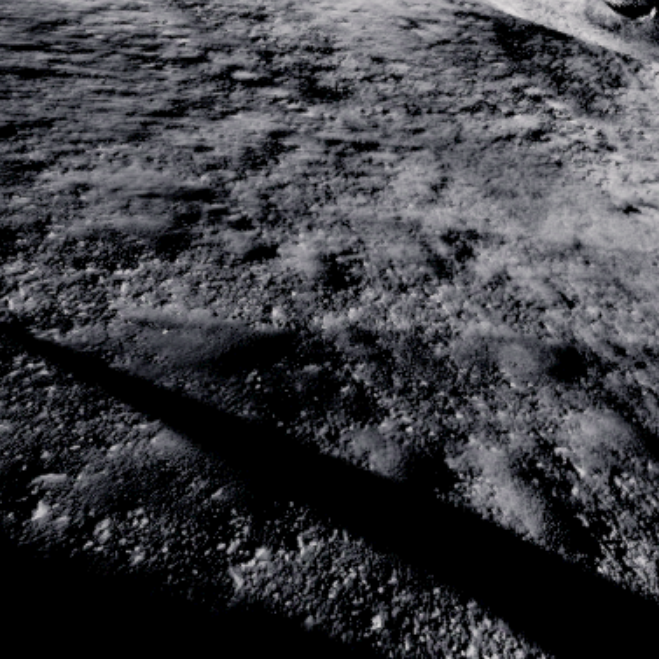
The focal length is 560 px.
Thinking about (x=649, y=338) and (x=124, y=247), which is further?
(x=649, y=338)

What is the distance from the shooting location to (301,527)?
3.27 meters

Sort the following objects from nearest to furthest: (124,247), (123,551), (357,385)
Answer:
1. (123,551)
2. (357,385)
3. (124,247)

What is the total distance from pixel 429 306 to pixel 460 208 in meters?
5.09

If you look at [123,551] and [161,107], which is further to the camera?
[161,107]

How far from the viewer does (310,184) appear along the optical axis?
10.5 m

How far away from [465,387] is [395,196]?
647cm

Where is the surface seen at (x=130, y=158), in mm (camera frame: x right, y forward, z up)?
(-3286, 8972, 2798)

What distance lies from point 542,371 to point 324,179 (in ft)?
19.8

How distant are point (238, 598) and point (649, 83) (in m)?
33.7

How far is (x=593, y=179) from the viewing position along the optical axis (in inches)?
663

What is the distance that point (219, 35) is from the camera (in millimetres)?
19167

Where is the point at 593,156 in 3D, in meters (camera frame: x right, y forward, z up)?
(8.51, 19.00, 5.63)

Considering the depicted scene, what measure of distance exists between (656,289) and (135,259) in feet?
32.0

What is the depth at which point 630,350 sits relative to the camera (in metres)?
8.27

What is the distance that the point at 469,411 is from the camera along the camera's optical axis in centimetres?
519

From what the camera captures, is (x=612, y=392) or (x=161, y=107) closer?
(x=612, y=392)

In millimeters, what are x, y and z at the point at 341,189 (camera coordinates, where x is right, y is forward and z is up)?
(191, 10724, 2654)

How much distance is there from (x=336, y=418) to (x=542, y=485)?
5.44 feet

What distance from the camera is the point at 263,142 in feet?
38.7

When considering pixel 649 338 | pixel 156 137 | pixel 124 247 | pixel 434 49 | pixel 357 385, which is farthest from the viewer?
pixel 434 49

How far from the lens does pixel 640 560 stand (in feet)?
13.0

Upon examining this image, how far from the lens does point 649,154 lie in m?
21.0
